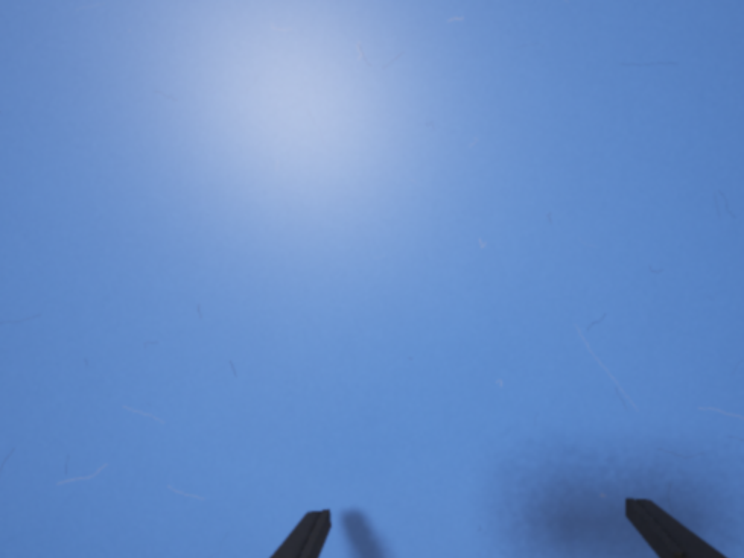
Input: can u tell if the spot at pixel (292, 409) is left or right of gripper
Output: Left, I think.
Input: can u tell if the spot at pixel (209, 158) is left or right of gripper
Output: Left, I think.
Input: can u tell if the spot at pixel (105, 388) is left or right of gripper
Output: Left, I think.
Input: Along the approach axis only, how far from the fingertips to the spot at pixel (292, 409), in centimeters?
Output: Approx. 2.1 centimeters.
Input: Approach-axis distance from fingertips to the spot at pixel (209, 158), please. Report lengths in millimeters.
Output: About 22 millimeters.
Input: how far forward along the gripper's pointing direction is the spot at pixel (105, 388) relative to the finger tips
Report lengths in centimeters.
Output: It's 2.1 centimeters.
